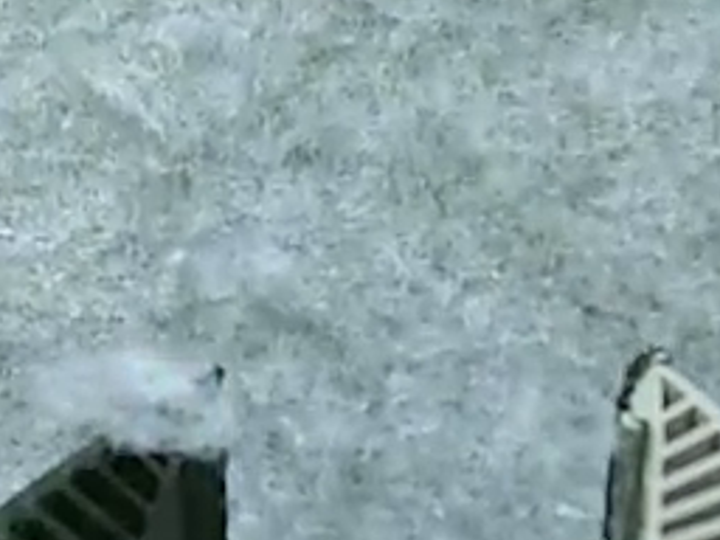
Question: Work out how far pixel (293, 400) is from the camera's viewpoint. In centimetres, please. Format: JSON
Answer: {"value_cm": 15.1}

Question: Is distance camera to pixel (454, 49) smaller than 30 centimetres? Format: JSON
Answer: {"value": true}

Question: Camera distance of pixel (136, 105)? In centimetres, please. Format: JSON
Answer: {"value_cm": 15.9}

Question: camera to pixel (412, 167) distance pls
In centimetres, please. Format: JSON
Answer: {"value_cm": 15.4}

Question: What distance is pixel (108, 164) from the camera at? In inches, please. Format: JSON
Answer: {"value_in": 6.3}

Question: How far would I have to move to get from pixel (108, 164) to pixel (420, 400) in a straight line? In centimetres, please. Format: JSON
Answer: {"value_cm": 4.9}

